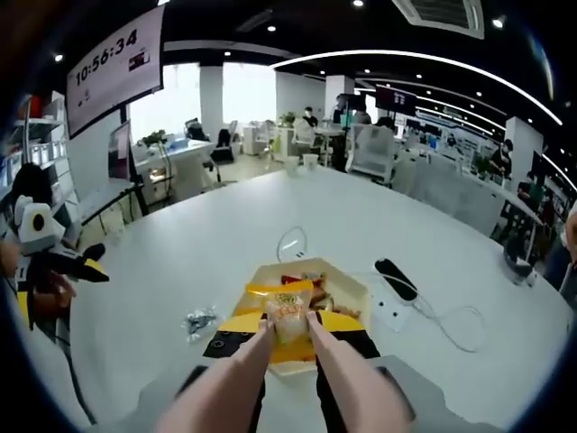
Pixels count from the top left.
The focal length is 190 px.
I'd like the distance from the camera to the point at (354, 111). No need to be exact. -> 3.2 m.
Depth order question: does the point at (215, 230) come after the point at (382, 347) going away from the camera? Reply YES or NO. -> YES.
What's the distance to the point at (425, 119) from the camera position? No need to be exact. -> 4.4 m.
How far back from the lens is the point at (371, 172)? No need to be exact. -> 1.8 m.
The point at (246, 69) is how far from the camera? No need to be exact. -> 3.8 m.
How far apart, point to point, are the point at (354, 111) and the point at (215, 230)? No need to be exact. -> 3.8 m.
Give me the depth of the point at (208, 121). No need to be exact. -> 4.0 m.
